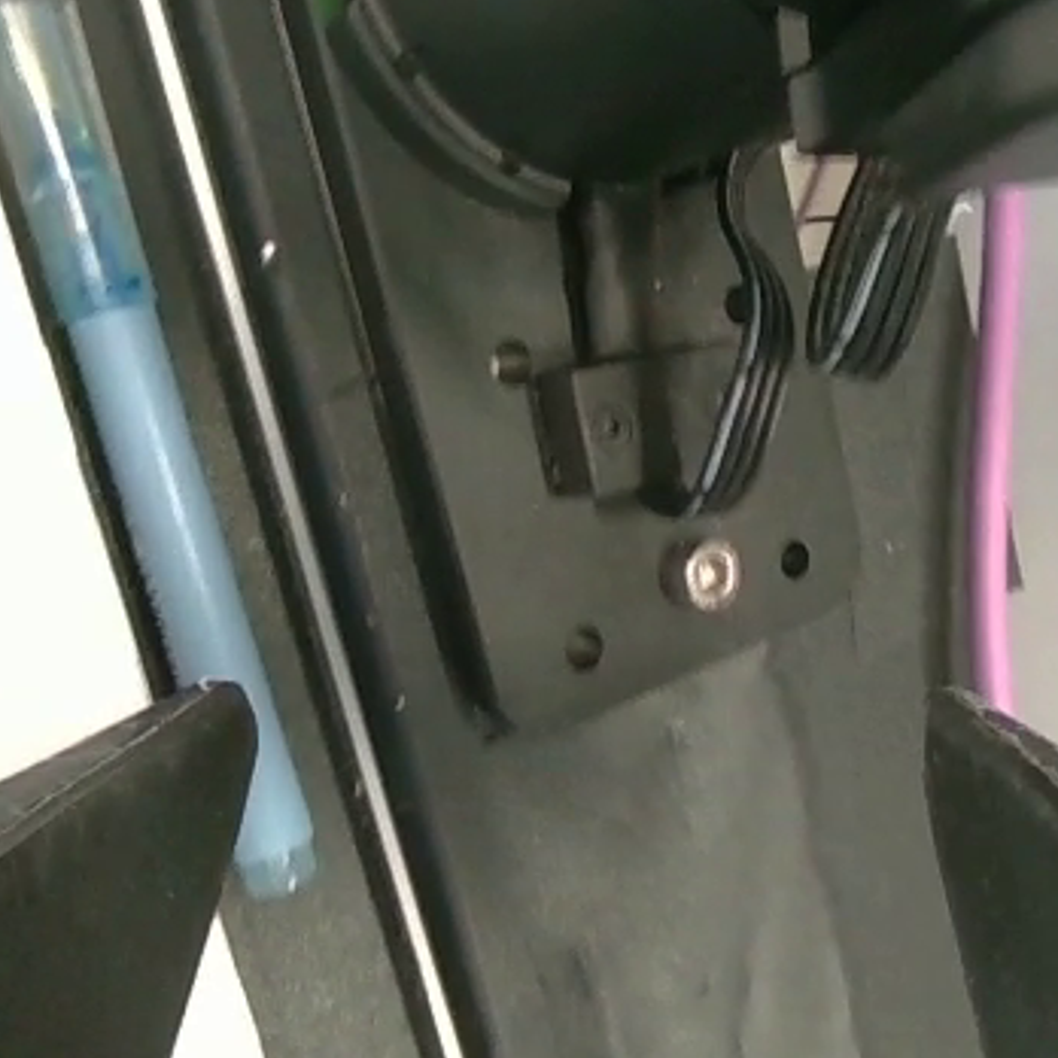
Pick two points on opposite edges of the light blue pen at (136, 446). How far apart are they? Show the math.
Physical span ~ 1.1 cm
Endpoints: (106, 455), (191, 431)
Span in pixels = sqrt((191 - 106)**2 + (455 - 431)**2) = 88 px
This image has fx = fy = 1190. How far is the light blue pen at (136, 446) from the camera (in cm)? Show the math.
Depth = focal length * physical span / span in pixels = 1190 * 1.1 / 88 = 14.9 cm
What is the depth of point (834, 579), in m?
0.190
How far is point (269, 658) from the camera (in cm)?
15.6
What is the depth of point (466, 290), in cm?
15.1
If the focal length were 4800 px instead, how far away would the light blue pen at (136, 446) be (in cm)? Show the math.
Depth = focal length * physical span / span in pixels = 4800 * 1.1 / 88 = 60.0 cm
